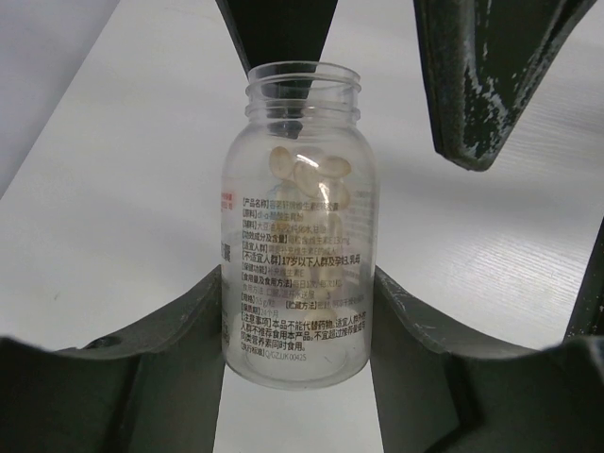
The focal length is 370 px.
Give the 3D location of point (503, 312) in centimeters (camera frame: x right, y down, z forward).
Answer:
(18.4, 7.7, 33.9)

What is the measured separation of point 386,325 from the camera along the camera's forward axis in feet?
0.348

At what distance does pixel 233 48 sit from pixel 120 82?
0.175 m

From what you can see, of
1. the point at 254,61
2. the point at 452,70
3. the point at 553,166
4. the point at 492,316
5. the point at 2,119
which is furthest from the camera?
the point at 2,119

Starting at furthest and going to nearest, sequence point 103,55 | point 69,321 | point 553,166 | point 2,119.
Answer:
1. point 103,55
2. point 2,119
3. point 69,321
4. point 553,166

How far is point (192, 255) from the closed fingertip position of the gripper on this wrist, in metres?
0.307

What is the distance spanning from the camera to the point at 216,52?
49.7 centimetres

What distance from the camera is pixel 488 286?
34.8 centimetres

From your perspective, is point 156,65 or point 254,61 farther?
point 156,65

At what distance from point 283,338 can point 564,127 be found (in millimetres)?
402

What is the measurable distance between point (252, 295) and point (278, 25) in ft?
0.300

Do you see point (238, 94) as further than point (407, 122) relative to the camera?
Yes

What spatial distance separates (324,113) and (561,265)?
0.332 m

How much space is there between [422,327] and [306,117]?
68 millimetres

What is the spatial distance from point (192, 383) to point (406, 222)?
31.8cm

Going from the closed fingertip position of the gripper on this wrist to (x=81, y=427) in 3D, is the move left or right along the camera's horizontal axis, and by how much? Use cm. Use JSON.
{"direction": "left", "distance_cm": 3.2}

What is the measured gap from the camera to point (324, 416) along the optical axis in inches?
13.78

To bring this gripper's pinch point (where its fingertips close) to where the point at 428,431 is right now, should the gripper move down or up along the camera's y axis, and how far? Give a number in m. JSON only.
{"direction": "down", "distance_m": 0.021}

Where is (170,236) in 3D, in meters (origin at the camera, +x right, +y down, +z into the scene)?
(-0.161, 0.008, 0.440)

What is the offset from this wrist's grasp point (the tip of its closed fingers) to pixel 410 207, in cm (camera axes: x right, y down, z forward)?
(11.1, -4.1, 23.4)

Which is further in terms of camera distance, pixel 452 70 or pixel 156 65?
pixel 156 65

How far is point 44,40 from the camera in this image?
19.60 inches

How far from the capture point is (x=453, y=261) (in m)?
0.360

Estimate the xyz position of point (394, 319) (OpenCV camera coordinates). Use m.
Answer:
(0.023, 0.023, 0.096)

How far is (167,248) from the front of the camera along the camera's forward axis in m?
0.437

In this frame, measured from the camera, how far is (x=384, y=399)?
0.111m

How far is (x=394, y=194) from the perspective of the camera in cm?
39.1
